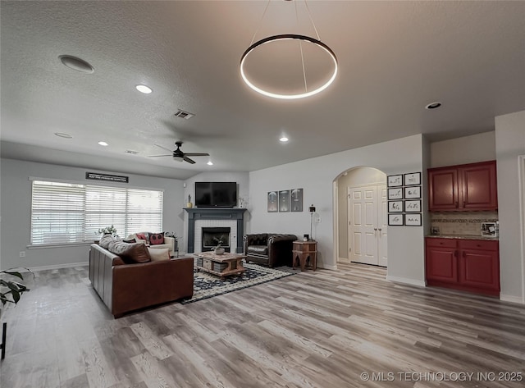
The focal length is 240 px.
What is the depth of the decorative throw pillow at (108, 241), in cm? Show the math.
Opposite edges: (111, 234), (101, 247)
Physical size ≈ 27.4 cm
Apparent size = sqrt((111 - 101)^2 + (247 - 234)^2) = 16 px
Distance from the camera = focal length * physical size / apparent size = 240 * 27.4 / 16 = 411.0 cm
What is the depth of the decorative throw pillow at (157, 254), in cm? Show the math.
Opposite edges: (149, 254), (170, 254)
Physical size ≈ 29.9 cm
Apparent size = 170 - 149 = 21 px
Distance from the camera = focal length * physical size / apparent size = 240 * 29.9 / 21 = 341.7 cm
